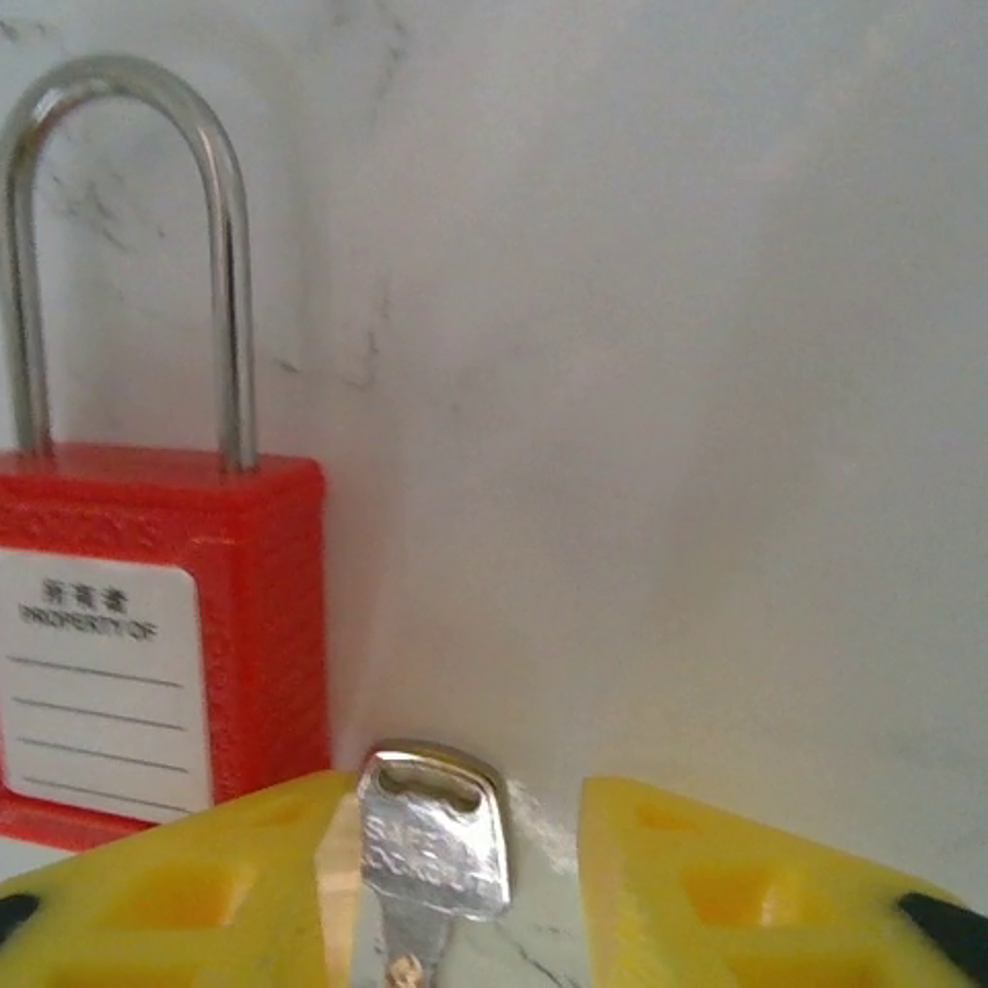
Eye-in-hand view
Moving straight along its axis, the tool tip reaches the level of the silver key at (x=435, y=834) after 7 millimetres.
Relative to the gripper's fingertips, the red padlock at (x=128, y=637) is positioned 36 millimetres to the left, 24 millimetres up and 1 millimetre forward.
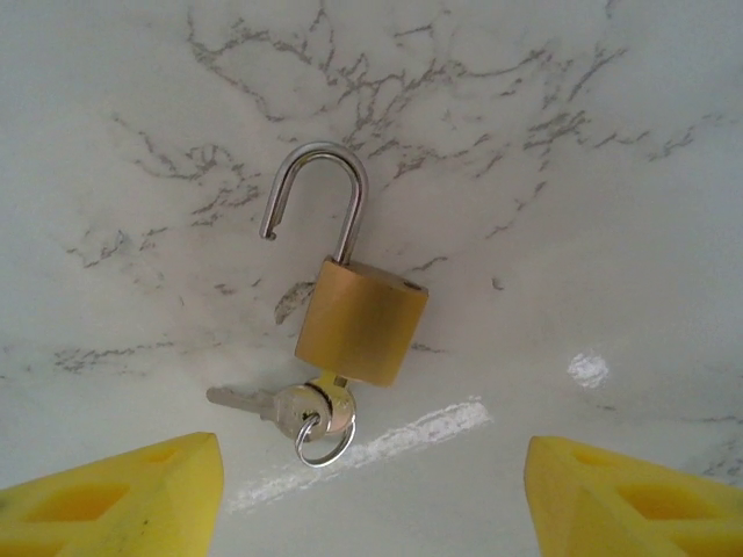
Moving straight along its axis, the tool tip reaches the level of the key at (x=332, y=406) after 19 millimetres.
Relative to the gripper's fingertips, the brass padlock at (x=360, y=319) is positioned 3 millimetres to the left, 23 millimetres up and 18 millimetres forward.
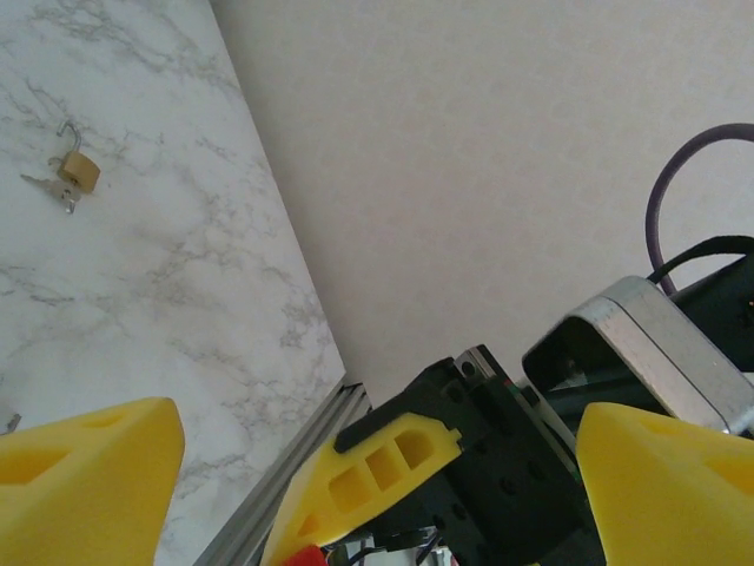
Moving straight along its axis, the tool tip reaches the level of the small brass padlock at (x=78, y=170) after 264 millimetres.
